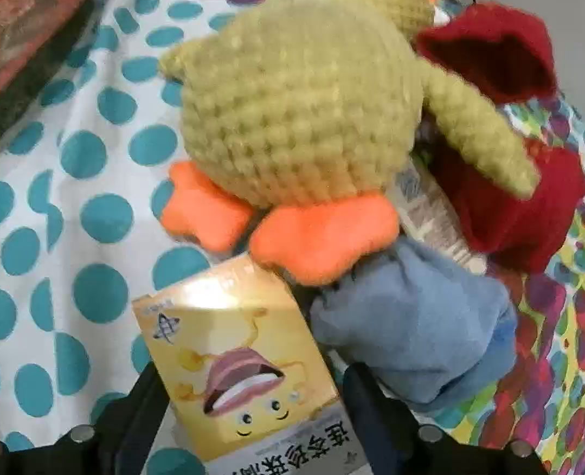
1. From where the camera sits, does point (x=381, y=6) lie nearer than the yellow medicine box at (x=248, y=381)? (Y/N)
N
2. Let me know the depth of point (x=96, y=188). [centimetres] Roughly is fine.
13 centimetres
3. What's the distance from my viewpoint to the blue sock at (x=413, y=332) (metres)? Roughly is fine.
0.09 metres
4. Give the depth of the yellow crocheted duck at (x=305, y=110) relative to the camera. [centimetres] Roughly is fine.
8 centimetres
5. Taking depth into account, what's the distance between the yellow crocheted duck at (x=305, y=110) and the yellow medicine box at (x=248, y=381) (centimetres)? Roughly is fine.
8 centimetres
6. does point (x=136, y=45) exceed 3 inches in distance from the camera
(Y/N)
Y
